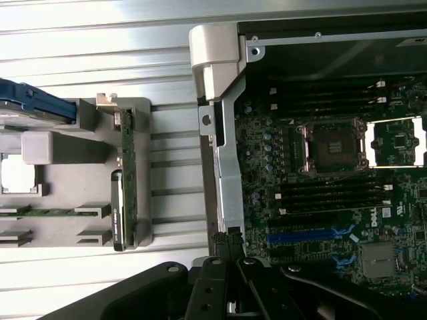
Work out how far the gpu located at (127, 181) is from the camera's viewpoint.
[a] 0.069 m
[b] 0.302 m
[c] 0.144 m
b
Distance from the spot at (77, 151) to the gpu located at (127, 181)?
[a] 0.040 m
[b] 0.094 m
[c] 0.061 m
[d] 0.026 m
c
So how far away from us is the spot at (200, 167) in this picture?
[a] 1.374 m
[b] 0.713 m
[c] 0.370 m
c
What is the depth value of the spot at (314, 152)?
[a] 0.352 m
[b] 0.527 m
a
